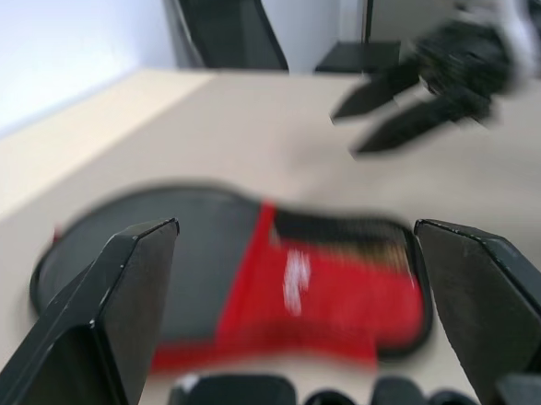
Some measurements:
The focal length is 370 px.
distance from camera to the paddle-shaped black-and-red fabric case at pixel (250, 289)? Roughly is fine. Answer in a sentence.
The distance between the lens and the paddle-shaped black-and-red fabric case at pixel (250, 289) is 261 millimeters.
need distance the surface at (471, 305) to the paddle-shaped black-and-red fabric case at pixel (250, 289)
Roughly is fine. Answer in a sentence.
A straight line from the surface at (471, 305) to the paddle-shaped black-and-red fabric case at pixel (250, 289) would be 197 millimeters long.
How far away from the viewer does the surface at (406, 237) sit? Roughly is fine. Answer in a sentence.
The camera is separated from the surface at (406, 237) by 294 millimeters.
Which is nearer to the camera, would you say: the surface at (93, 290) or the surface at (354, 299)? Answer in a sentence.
Of the surface at (93, 290) and the surface at (354, 299), the shallower in depth is the surface at (93, 290).
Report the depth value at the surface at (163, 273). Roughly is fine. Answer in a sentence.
The depth of the surface at (163, 273) is 90 millimeters.
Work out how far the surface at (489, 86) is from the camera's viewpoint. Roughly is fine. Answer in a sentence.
The range from the camera to the surface at (489, 86) is 218 millimeters.
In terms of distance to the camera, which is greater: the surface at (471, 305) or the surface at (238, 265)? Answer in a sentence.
Out of the surface at (471, 305) and the surface at (238, 265), the one further from the camera is the surface at (238, 265).
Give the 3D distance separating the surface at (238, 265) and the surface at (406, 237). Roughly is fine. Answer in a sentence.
A straight line from the surface at (238, 265) to the surface at (406, 237) would be 137 millimeters long.
